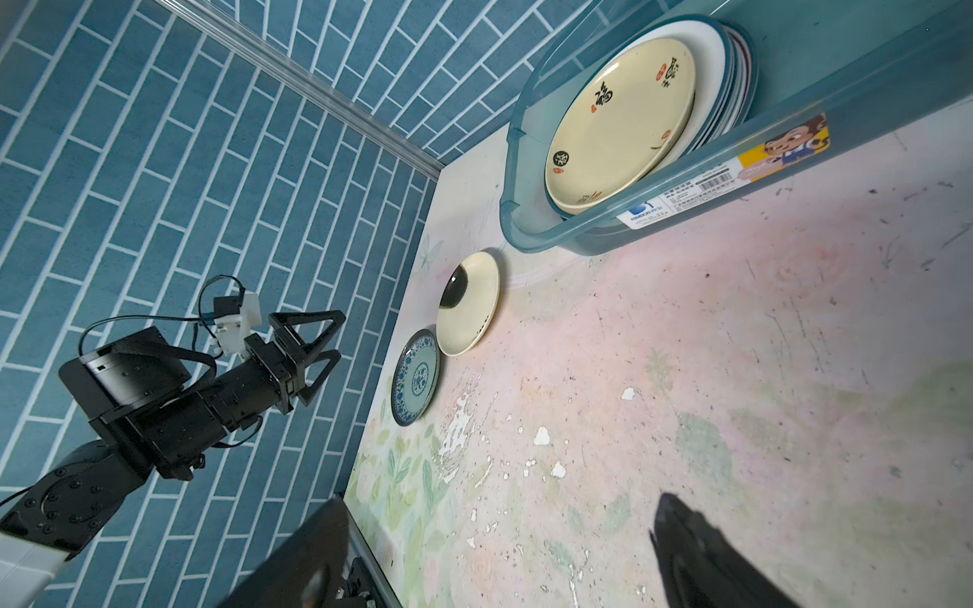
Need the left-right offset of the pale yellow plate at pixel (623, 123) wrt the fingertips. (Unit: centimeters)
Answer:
12.3 cm right
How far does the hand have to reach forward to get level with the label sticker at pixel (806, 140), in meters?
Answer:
roughly 0.163 m
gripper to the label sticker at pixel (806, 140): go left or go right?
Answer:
right
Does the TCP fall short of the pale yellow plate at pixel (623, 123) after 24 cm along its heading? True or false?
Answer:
true
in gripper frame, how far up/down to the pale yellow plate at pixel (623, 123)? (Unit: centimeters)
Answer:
9.4 cm up
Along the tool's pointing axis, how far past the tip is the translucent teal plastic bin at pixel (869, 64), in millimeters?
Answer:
roughly 127 mm
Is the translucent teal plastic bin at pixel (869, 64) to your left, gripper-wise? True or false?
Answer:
false
